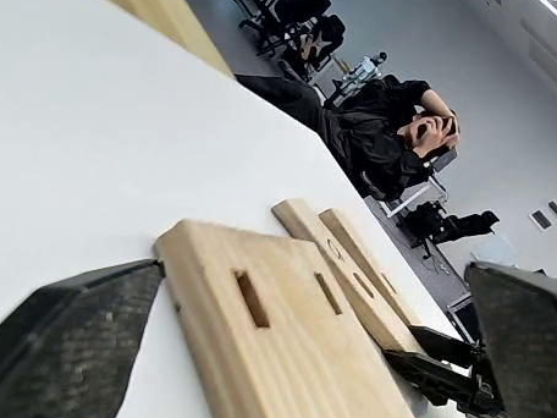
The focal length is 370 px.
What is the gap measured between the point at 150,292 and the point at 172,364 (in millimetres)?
92

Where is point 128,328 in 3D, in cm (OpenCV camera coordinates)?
(-3.3, 2.6, 8.2)

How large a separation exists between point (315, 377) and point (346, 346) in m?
0.054

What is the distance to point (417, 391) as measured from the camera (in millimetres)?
340

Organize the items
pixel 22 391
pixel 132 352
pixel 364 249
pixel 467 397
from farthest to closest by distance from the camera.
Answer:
pixel 364 249 > pixel 467 397 > pixel 132 352 > pixel 22 391

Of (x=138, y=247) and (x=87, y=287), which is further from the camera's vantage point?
(x=138, y=247)

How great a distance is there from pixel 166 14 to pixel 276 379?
21.76 inches

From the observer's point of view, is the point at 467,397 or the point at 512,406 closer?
the point at 512,406

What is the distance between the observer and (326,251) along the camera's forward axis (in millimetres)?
344

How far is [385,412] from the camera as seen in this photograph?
0.223m

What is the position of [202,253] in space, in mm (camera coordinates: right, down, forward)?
(-39, 23, 190)

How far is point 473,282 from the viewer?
88 mm

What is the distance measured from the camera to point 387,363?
323mm

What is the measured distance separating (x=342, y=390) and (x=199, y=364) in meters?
0.087

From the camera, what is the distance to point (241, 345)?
16.7 cm

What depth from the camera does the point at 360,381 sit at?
224 millimetres

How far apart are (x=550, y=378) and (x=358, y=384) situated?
0.182m

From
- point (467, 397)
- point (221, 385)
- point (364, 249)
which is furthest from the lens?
point (364, 249)

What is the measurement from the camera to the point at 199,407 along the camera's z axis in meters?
0.161

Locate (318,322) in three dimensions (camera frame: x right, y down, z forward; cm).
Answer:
(2.6, 7.3, 23.2)

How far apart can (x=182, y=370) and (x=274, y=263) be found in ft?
0.290

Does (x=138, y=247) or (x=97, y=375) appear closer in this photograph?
(x=97, y=375)

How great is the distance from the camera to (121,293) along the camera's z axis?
0.079m
